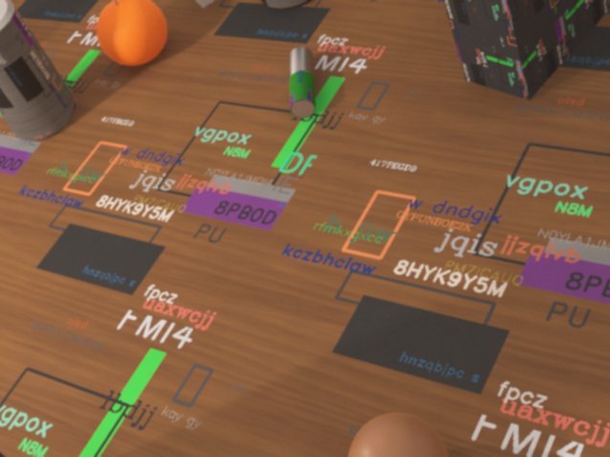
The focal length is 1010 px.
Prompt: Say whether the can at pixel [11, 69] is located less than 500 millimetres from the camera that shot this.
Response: no

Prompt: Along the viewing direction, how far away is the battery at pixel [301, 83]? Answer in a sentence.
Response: The depth is 837 millimetres.

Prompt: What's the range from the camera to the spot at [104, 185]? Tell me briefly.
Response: 868 millimetres from the camera.

